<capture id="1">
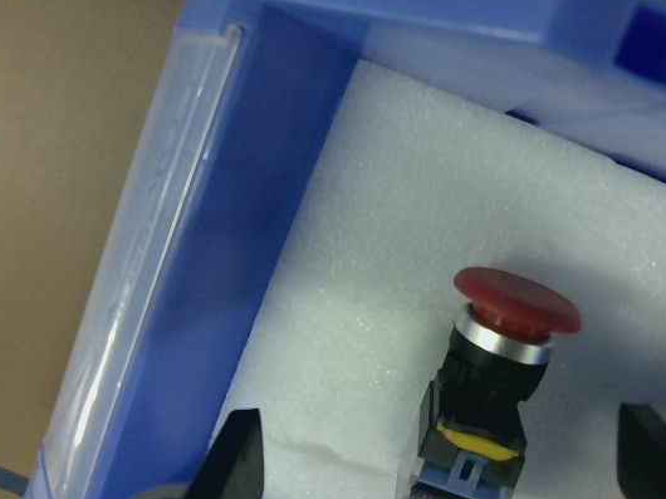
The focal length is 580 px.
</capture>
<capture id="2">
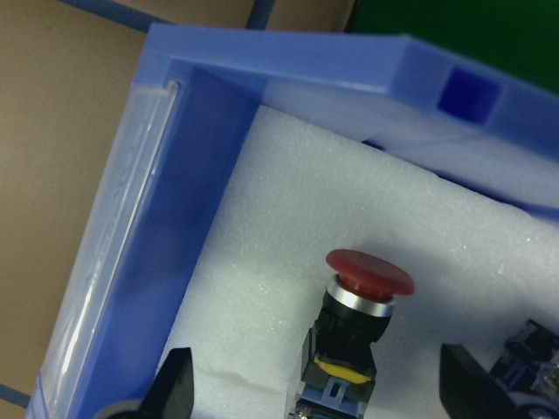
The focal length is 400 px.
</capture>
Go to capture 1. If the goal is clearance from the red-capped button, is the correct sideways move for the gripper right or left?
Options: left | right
left
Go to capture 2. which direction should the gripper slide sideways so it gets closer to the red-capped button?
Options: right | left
right
